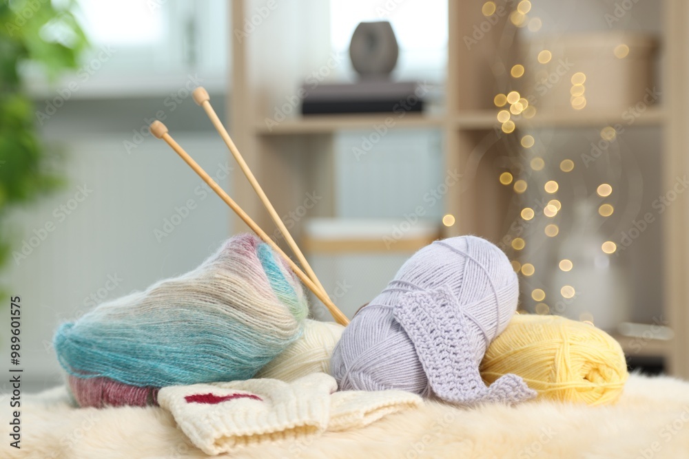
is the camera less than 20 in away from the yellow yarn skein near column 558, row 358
no
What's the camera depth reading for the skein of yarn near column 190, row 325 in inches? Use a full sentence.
The skein of yarn near column 190, row 325 lies at roughly 30.7 in from the camera.
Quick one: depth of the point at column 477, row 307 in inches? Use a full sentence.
The point at column 477, row 307 lies at roughly 31.5 in from the camera.
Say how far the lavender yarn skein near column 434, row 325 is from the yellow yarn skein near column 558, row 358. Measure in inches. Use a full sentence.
Measured in 3D, the distance from the lavender yarn skein near column 434, row 325 to the yellow yarn skein near column 558, row 358 is 3.4 in.
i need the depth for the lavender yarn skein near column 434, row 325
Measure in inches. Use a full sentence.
The distance from the camera to the lavender yarn skein near column 434, row 325 is 31.0 in.
